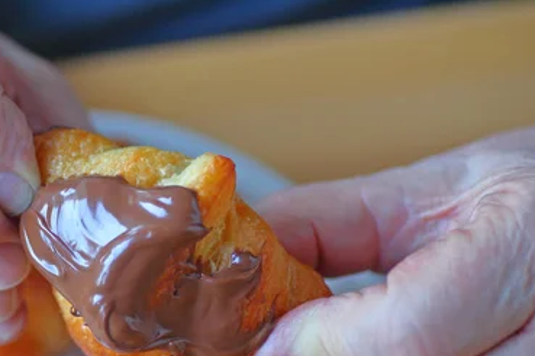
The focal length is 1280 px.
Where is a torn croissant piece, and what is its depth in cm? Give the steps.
Location: (157, 256)
Edges: (35, 146), (267, 332)
Span in the image = sqrt((267 - 35)**2 + (332 - 146)**2) = 297 px
Physical span ~ 7.8 cm
Distance from the camera = focal length * physical span / span in the image = 1280 * 7.8 / 297 = 33.6 cm
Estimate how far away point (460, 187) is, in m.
0.408
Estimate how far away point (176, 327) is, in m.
0.338
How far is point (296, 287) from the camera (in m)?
0.371
